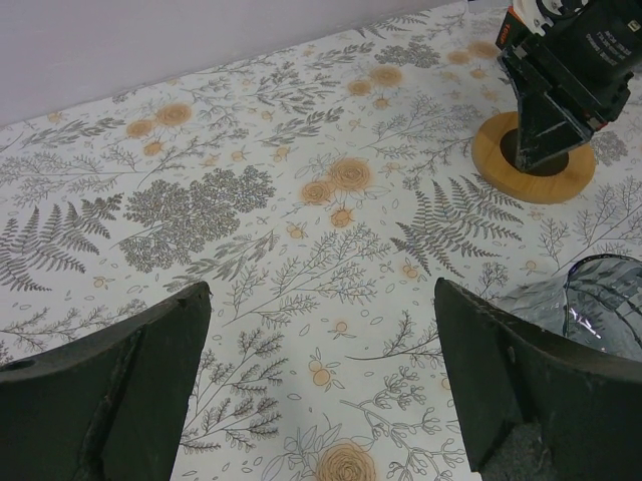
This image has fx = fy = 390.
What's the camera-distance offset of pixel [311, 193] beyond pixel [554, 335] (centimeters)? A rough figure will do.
29 cm

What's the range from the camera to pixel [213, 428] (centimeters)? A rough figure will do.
27 cm

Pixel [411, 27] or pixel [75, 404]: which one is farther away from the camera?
pixel [411, 27]

